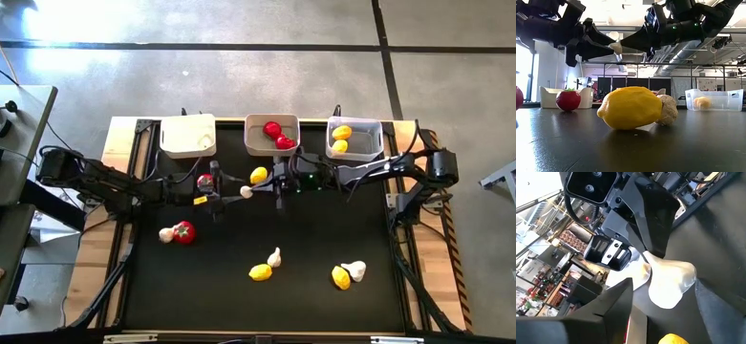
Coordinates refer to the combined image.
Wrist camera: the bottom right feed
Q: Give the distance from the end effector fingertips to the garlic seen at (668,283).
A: The gap is 1.1 centimetres.
